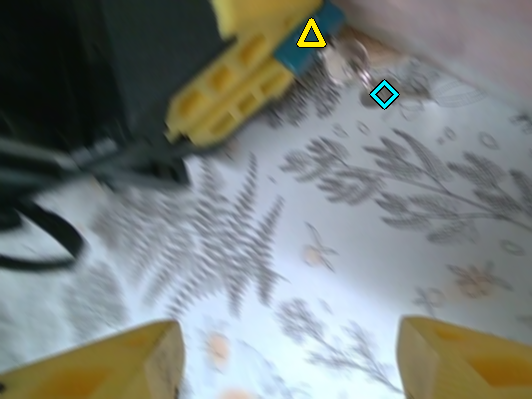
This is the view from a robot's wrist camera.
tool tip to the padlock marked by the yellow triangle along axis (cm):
6.1
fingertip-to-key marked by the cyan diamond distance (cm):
10.6
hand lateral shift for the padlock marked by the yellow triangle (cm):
right 0.7
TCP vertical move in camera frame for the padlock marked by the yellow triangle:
up
